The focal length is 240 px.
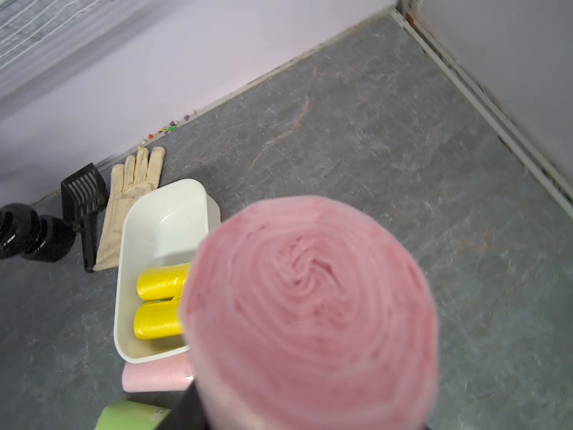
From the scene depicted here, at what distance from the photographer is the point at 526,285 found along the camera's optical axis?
0.289 metres

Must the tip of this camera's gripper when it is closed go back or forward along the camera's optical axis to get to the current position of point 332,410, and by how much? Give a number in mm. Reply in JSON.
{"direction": "back", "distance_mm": 50}

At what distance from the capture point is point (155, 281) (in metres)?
0.380

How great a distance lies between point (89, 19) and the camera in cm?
37.3

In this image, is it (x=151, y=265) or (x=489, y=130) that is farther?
(x=151, y=265)

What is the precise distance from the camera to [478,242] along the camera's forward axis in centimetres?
31.7

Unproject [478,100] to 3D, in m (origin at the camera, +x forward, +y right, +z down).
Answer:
(0.380, 0.306, -0.170)

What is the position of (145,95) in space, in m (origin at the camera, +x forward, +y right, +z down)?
(0.489, -0.288, -0.228)

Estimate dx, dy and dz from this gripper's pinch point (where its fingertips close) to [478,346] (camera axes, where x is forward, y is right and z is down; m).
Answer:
(0.186, 0.223, 0.094)

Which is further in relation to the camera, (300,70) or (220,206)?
(300,70)

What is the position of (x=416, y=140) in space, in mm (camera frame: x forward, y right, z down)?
(385, 209, -112)

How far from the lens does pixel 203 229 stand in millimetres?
437

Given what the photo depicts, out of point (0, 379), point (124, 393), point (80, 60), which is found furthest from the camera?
point (0, 379)

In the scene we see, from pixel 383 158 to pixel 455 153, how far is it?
102 mm

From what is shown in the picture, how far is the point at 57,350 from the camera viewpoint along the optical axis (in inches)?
17.47

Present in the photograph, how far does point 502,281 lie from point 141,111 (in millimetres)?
681

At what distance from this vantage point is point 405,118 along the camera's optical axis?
15.86 inches

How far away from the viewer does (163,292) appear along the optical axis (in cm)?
37.5

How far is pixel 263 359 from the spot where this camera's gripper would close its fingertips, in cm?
5.3

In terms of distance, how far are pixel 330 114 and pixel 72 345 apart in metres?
0.610

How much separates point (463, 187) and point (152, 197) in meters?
0.499

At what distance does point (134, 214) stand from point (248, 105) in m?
0.299

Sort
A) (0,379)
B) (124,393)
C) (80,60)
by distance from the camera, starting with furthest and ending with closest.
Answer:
(0,379)
(80,60)
(124,393)

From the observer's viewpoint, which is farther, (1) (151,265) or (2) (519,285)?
(1) (151,265)

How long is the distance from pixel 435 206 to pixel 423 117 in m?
0.147

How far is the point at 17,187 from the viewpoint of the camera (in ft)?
1.972

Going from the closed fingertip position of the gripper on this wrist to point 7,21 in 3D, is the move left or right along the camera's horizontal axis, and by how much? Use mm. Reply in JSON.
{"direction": "left", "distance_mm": 295}
